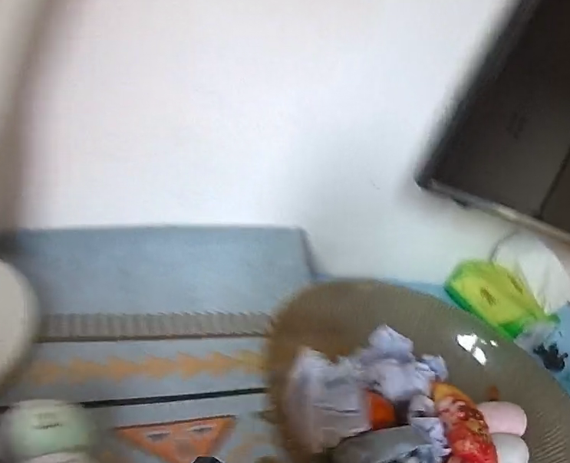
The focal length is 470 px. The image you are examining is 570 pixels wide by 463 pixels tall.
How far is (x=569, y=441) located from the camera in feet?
0.937

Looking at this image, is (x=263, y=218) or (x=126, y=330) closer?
(x=126, y=330)

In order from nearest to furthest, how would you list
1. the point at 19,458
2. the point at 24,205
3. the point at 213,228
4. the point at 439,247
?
the point at 19,458 < the point at 24,205 < the point at 213,228 < the point at 439,247

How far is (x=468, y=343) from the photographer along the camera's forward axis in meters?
0.364

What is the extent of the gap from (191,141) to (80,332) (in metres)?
0.173

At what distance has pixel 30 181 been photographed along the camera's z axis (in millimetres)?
343

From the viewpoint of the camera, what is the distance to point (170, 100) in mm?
362

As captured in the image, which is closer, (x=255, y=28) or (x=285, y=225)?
(x=255, y=28)

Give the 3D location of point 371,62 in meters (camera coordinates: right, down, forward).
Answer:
(0.070, -0.156, 0.407)

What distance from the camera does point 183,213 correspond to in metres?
0.418

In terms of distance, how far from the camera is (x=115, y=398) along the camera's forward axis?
0.895 ft

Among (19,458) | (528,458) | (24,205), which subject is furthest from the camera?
(24,205)

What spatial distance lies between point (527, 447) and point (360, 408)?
15.1 cm

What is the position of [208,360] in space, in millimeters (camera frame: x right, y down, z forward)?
(-58, 91, 333)

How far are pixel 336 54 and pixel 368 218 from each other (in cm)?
18.9

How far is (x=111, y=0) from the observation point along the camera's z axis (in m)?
0.300

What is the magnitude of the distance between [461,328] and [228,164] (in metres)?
0.246

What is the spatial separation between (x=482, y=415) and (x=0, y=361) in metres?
0.331

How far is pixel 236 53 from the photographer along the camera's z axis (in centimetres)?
36.2

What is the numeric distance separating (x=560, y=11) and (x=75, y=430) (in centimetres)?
48.8

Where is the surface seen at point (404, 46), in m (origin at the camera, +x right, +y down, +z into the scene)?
(0.100, -0.177, 0.409)

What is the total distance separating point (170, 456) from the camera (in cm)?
24.9

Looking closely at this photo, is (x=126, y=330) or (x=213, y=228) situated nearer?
(x=126, y=330)
